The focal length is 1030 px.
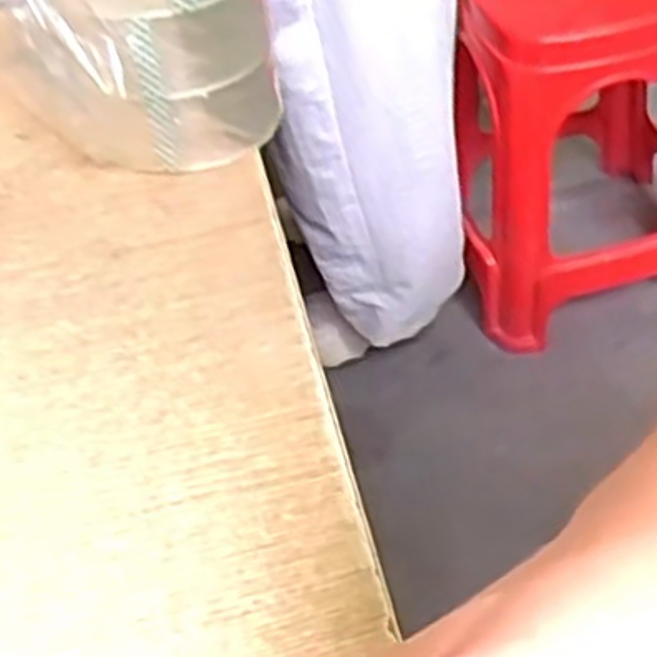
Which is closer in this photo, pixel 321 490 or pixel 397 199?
pixel 321 490

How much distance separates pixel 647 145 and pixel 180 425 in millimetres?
1445

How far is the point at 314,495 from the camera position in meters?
0.436

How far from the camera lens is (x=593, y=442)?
146.5cm

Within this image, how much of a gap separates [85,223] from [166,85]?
0.088 metres

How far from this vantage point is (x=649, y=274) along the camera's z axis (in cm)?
147.7

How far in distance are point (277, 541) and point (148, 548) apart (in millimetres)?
52

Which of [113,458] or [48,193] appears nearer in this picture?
[113,458]

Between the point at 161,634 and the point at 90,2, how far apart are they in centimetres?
32.1

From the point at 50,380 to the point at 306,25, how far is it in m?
0.727

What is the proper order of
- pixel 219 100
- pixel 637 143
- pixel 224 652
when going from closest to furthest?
pixel 224 652, pixel 219 100, pixel 637 143

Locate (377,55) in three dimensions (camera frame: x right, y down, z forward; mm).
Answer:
(63, -324, 1286)

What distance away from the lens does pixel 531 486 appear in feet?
4.839

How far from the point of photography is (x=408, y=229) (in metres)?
1.344

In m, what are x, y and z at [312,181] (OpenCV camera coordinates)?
(-0.015, -0.173, 1.277)

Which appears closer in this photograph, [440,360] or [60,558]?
[60,558]

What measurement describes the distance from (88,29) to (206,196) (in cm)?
10.0

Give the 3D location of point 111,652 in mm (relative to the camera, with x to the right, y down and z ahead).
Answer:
(-80, 122, 393)

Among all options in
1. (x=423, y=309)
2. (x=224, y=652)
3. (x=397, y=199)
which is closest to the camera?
(x=224, y=652)

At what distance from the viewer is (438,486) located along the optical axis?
1.428 meters

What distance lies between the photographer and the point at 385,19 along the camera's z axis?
1281 millimetres

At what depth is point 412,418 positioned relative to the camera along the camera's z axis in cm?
150.1

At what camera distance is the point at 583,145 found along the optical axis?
174.4cm
